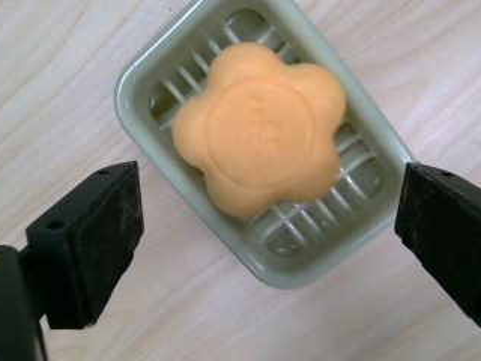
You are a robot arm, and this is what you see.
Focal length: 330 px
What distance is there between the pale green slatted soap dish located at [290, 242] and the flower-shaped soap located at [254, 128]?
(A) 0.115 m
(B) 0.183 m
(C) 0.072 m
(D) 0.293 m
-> (C) 0.072 m
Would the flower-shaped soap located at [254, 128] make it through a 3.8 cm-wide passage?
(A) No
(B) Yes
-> (A) No
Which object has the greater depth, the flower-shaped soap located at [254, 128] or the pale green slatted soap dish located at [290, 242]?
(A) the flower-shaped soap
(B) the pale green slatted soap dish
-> (B) the pale green slatted soap dish
